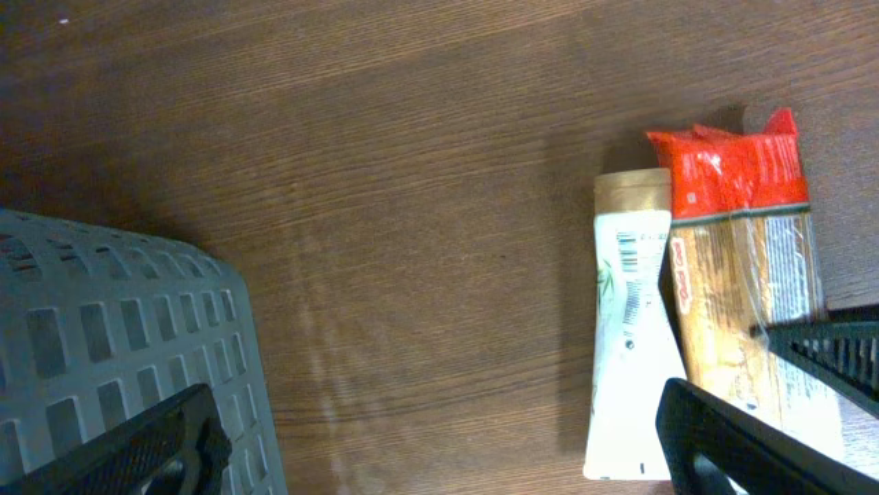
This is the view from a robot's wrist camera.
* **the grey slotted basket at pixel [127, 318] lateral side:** left
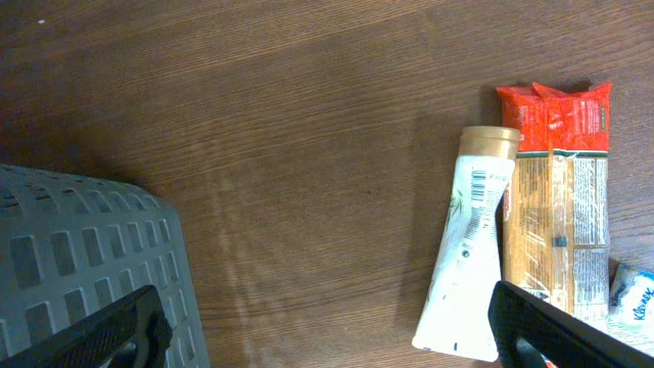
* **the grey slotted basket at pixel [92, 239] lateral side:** left
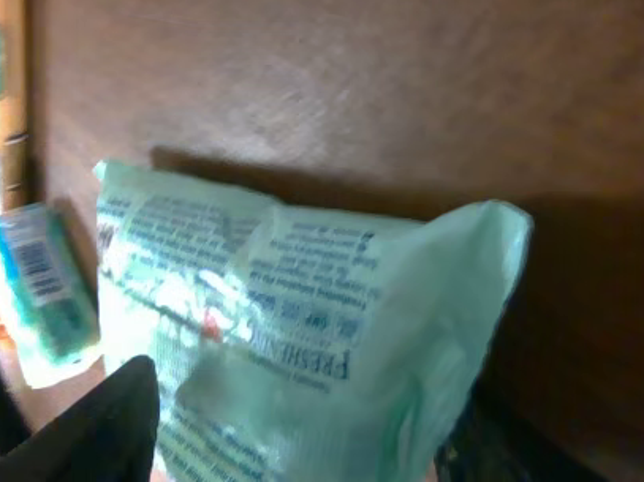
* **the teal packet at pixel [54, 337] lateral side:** left
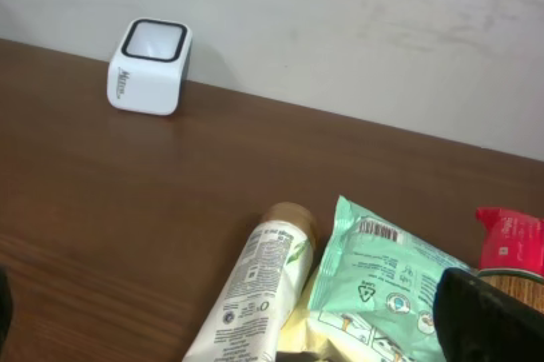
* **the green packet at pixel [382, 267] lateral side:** right
